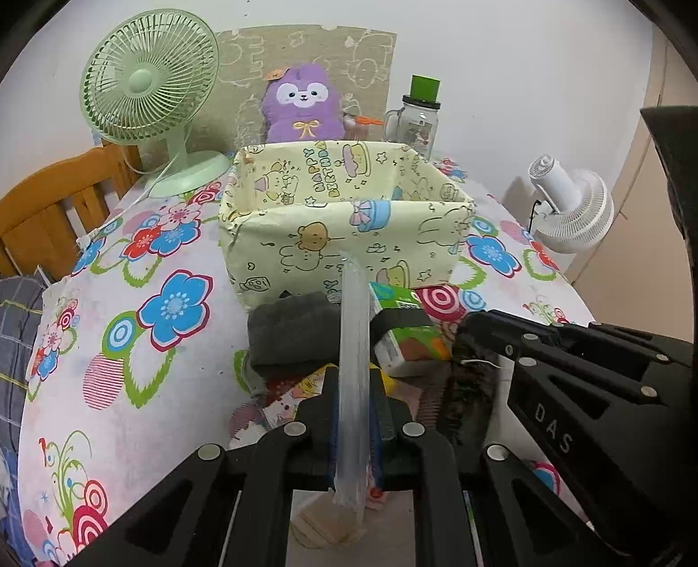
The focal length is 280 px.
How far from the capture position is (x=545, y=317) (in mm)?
258

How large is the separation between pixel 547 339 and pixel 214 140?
64.7 centimetres

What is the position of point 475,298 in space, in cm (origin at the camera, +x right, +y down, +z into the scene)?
(13.0, 1.4, 26.6)

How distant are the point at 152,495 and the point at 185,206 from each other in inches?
16.25

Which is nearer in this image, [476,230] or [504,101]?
[476,230]

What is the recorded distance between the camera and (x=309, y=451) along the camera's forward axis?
69 millimetres

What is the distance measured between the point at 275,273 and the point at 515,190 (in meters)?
0.862

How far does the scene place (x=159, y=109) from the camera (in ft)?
0.847

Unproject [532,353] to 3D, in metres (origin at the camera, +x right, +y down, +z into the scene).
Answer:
(0.075, 0.027, 0.093)

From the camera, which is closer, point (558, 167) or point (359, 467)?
point (359, 467)

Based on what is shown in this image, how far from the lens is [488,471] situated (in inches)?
2.16

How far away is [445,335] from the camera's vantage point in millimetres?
232

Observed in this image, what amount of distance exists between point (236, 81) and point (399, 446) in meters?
0.626

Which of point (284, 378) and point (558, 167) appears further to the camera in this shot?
point (558, 167)

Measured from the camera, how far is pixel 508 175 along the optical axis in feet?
2.319

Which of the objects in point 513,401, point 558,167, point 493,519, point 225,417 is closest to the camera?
point 493,519

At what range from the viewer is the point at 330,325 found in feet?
0.628

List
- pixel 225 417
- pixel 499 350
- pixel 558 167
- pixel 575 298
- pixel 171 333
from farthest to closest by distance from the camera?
pixel 558 167 → pixel 575 298 → pixel 171 333 → pixel 225 417 → pixel 499 350

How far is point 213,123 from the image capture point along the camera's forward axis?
46.8 cm

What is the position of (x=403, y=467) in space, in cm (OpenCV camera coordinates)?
(1.6, 5.1, 6.4)

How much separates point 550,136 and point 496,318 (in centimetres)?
87.5

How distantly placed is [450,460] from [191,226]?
0.374 metres

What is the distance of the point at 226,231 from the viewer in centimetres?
16.3
